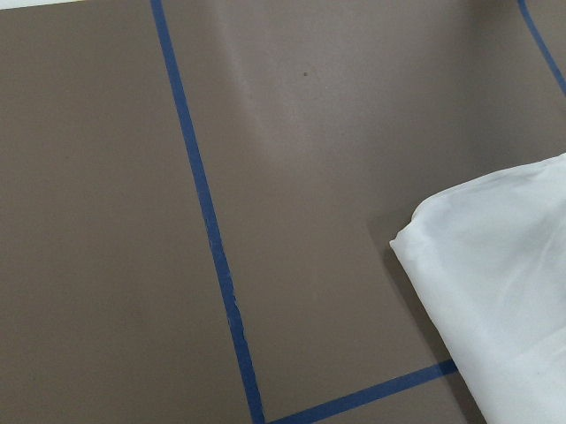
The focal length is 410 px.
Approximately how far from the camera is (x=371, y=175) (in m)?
0.371

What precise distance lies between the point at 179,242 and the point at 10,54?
22.7 cm

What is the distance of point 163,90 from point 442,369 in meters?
0.333

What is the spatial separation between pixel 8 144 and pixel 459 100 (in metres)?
0.411

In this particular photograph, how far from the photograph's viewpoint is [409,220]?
36.2 centimetres

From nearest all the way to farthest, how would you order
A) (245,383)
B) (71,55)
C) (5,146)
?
1. (245,383)
2. (5,146)
3. (71,55)

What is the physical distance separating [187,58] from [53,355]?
271mm

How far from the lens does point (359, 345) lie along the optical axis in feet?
1.055

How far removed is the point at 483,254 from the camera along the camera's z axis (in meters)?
0.361

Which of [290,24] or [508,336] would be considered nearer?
[508,336]

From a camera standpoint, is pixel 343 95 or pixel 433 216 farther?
pixel 343 95

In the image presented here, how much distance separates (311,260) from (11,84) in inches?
11.62

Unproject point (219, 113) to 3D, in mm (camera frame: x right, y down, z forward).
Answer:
(-57, -91, 369)

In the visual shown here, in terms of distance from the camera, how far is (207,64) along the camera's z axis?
0.383m

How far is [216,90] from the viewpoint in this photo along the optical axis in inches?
14.79

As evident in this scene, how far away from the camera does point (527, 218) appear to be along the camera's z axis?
1.243ft

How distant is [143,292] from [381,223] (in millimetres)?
203

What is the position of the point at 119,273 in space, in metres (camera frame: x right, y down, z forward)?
(-0.125, 0.045, 0.314)

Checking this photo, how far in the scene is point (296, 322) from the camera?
1.051 feet

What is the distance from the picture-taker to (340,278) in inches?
13.24

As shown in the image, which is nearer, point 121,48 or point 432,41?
point 121,48

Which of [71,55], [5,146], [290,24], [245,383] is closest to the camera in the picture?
[245,383]

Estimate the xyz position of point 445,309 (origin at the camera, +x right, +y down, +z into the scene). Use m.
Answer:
(0.133, 0.079, 0.339)
